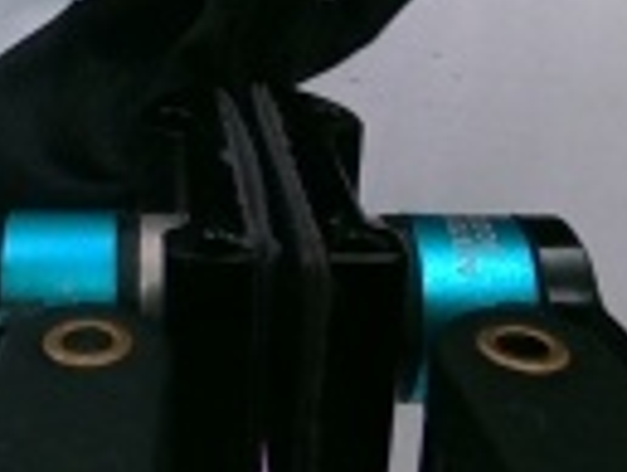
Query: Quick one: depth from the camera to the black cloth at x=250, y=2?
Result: 93 millimeters.
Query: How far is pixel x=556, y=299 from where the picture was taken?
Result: 80 millimeters.
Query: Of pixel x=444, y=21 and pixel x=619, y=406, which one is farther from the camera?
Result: Pixel x=444, y=21.
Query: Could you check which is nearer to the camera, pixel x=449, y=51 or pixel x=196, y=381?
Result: Pixel x=196, y=381.
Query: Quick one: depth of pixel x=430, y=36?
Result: 400 millimeters.
